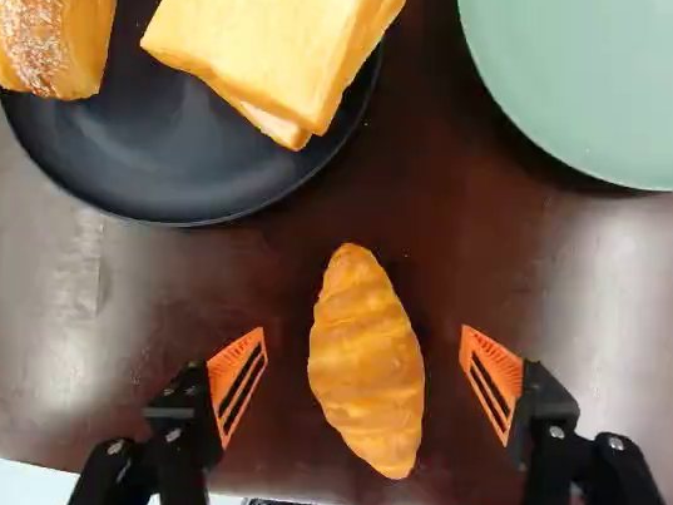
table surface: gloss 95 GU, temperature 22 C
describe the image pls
A two-fingered gripper is open around a croissant on a dark brown table, with a black plate of bread pieces and a pale green dish at the top.

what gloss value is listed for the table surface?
The table surface gloss is listed as 95 GU.

How far does the ridged golden-brown croissant @ x=366, y=360 lie from the point of view of this shot?
Around 15.3 cm.

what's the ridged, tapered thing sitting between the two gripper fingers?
It's a croissant, possibly a toy one.

how far the round pale-green plate @ x=614, y=69 from the ridged golden-brown croissant @ x=366, y=360
Around 23.9 cm.

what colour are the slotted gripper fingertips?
Bright orange

